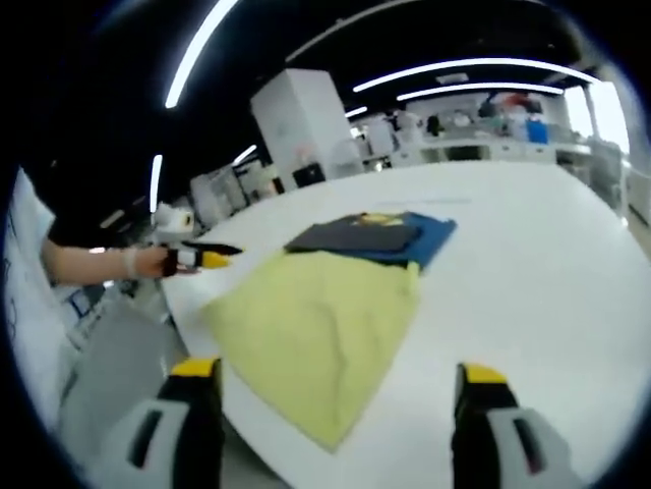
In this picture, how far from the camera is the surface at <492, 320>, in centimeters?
approximately 16 centimeters

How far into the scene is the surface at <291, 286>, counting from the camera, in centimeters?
approximately 34 centimeters

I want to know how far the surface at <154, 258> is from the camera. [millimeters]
approximately 301 millimeters

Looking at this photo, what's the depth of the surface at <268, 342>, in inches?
approximately 10 inches

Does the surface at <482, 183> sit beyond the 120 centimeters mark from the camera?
no

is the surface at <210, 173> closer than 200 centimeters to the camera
no

